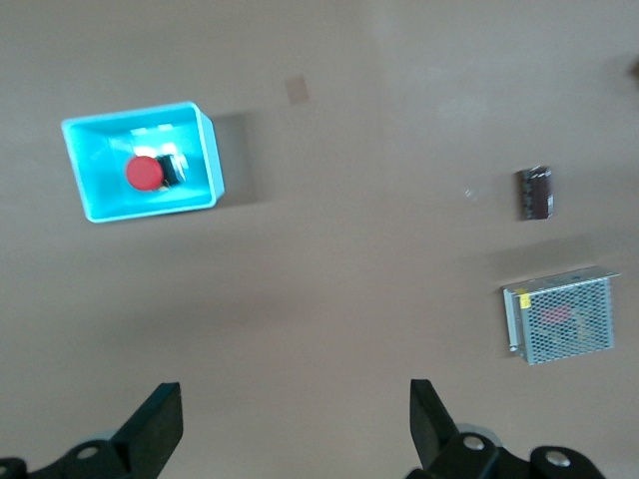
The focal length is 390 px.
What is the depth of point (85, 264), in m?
0.504
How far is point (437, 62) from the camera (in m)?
0.452
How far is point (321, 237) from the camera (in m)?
0.496
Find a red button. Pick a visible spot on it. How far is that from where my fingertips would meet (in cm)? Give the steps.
Where the fingertips would meet: pixel (298, 390), depth ≈ 16.4 cm
Red button: pixel (145, 175), depth ≈ 40.4 cm
Ahead = object depth − fingertip depth = 40.4 − 16.4 = 24.0 cm
Right of the fingertips ≈ -17.6 cm
Down from the fingertips ≈ -13.4 cm
Straight-line distance = √(ahead² + right² + down²) = √(24.0² + (-17.6)² + (-13.4)²) = 32.6 cm
